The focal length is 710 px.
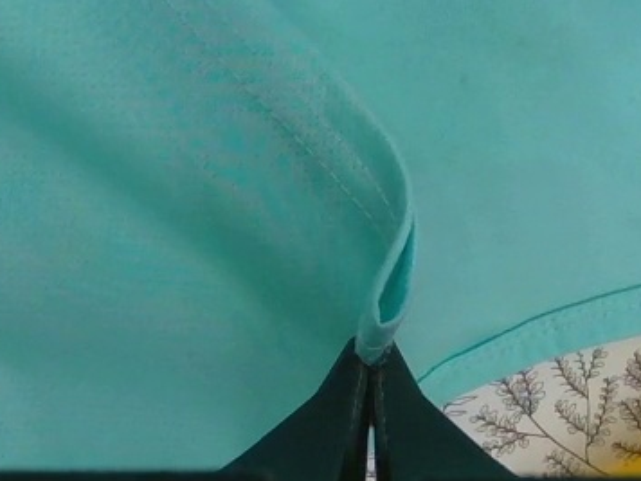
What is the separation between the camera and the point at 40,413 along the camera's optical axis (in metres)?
0.20

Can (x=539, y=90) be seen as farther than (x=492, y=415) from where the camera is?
No

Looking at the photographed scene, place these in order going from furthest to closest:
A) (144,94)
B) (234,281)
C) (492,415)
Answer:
(492,415)
(234,281)
(144,94)

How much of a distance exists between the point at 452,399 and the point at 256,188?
88mm

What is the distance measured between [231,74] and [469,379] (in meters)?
0.11

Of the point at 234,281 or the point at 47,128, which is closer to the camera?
the point at 47,128

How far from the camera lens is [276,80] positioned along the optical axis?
179mm

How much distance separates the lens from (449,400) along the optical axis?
0.695 feet

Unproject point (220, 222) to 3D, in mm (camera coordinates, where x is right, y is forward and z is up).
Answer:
(-26, 189, 5)

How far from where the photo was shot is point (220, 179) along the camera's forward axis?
18.4 centimetres

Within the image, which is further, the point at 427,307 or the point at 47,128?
the point at 427,307

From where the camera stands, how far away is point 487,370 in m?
0.21

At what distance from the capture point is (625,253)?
0.21 m

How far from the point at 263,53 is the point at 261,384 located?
0.09 m

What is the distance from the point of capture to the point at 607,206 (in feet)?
0.66

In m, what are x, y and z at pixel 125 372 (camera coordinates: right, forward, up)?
(-0.053, 0.197, -0.036)

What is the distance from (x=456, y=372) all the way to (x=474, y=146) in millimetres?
67

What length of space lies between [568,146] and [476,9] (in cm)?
4.6

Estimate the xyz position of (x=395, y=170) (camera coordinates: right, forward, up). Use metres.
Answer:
(0.020, 0.189, 0.019)

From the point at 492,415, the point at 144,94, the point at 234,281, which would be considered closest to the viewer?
the point at 144,94

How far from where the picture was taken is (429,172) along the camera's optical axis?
193mm

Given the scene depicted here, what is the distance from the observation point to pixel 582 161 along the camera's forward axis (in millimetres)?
197

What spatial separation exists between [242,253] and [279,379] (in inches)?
1.56
